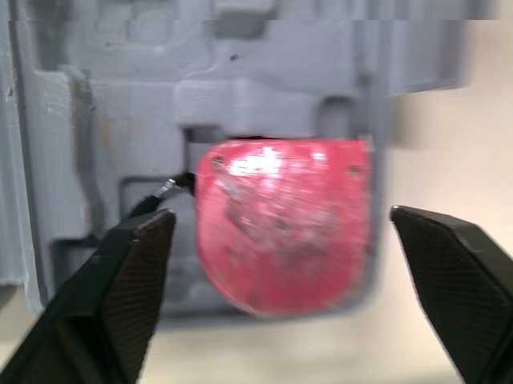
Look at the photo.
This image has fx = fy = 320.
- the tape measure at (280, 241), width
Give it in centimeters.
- Around 5.8 centimeters.
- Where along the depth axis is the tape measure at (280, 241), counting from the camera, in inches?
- Around 3.9 inches.
